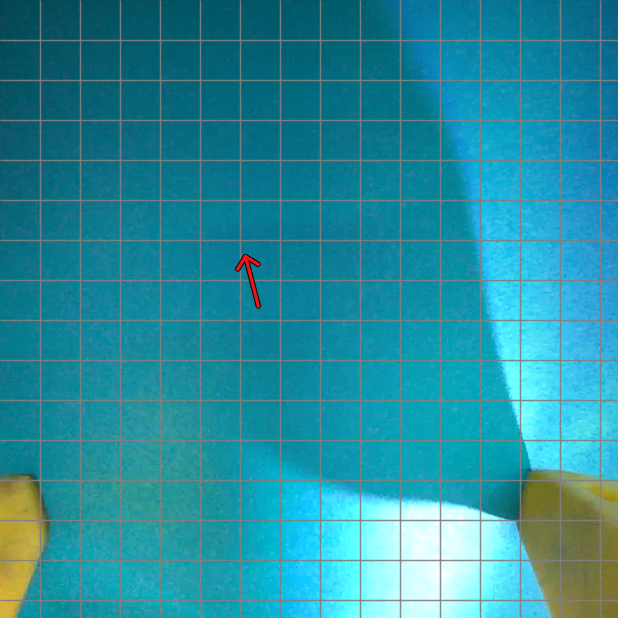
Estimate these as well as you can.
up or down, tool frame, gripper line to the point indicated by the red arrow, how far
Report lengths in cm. 4.5 centimeters up
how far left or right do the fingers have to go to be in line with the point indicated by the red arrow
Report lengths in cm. 0.6 centimeters to the left
